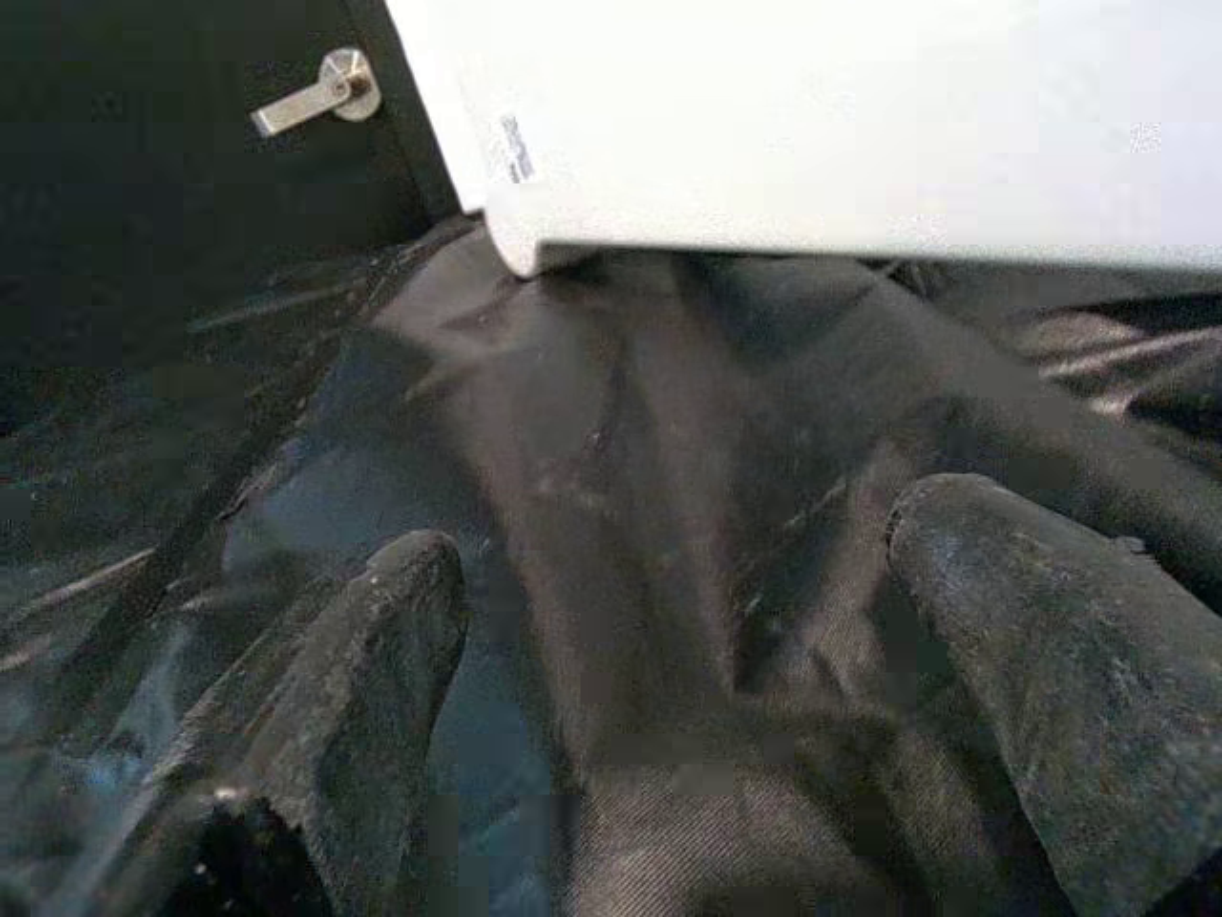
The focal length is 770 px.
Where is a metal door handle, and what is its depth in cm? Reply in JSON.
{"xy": [316, 94], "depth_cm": 71.7}
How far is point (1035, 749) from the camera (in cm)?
7.5
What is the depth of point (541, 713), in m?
0.136
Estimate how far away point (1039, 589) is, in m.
0.075
